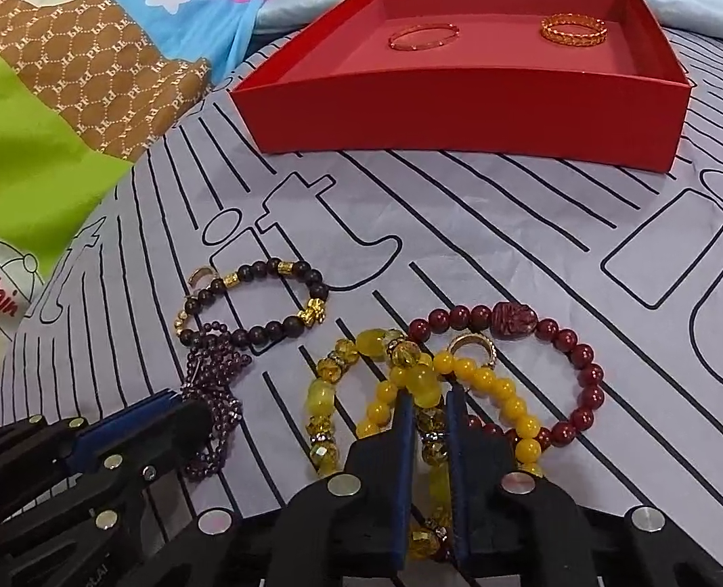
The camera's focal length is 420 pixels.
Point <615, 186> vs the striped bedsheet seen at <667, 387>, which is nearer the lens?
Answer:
It looks like the striped bedsheet seen at <667, 387> is nearer.
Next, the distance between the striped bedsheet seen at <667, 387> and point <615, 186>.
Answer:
They're about 9.8cm apart.
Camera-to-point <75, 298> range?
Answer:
23.9cm.
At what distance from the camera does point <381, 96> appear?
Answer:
18.7cm.
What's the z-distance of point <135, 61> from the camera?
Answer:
Around 37.3cm.
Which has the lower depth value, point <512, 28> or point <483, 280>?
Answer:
Point <483, 280> is nearer.
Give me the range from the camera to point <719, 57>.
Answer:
Estimated at 20.7cm.
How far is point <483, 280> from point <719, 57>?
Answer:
Somewhere around 31.0cm.
